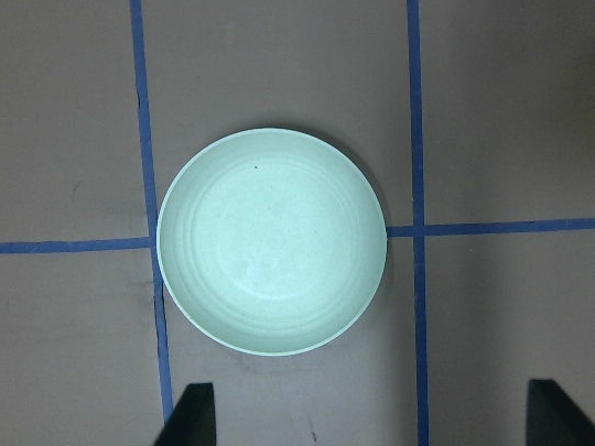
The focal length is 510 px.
Question: is it lined up with the pale green plate seen at (x=273, y=259) within 4 centimetres or not
(yes/no)
Answer: No.

Question: After going 20 centimetres forward, am I still short of the pale green plate seen at (x=273, y=259)? (yes/no)
Answer: Yes.

